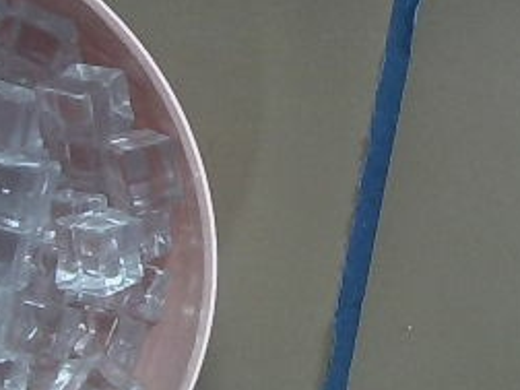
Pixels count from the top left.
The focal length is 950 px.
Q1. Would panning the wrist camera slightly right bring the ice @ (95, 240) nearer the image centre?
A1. no

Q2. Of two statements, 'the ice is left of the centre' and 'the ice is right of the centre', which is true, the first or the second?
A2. the first

